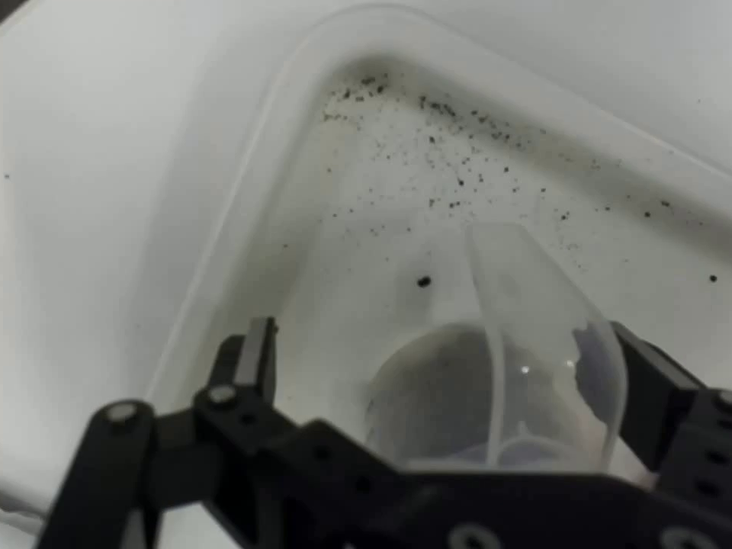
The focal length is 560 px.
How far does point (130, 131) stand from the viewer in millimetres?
189

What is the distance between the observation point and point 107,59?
7.12 inches

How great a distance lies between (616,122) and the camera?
0.527ft

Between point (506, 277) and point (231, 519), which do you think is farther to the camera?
point (506, 277)

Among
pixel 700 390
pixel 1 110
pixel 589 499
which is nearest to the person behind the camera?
pixel 589 499

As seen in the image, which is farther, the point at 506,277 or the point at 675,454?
the point at 506,277

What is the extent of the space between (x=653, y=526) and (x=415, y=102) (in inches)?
5.31

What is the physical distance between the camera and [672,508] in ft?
0.268

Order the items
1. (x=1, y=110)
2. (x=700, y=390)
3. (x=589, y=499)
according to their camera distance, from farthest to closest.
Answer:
(x=1, y=110), (x=700, y=390), (x=589, y=499)

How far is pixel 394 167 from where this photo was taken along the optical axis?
0.613ft

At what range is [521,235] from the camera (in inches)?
7.81

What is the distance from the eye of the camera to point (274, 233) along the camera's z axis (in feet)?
0.635

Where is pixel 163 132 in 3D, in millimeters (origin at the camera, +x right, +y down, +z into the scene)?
(-71, -50, 190)

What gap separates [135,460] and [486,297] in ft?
0.441

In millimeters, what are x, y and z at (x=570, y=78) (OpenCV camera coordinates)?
(66, -64, 188)

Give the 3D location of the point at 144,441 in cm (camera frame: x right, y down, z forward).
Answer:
(-4.0, 3.0, 9.9)

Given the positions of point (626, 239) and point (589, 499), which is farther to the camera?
point (626, 239)

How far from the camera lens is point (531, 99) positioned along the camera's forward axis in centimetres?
15.7

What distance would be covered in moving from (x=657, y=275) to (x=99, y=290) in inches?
8.12

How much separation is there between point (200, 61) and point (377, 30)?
0.067 metres

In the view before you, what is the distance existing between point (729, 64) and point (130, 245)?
0.695 ft

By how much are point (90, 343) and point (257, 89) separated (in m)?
0.122

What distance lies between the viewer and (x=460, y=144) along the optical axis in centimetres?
18.4
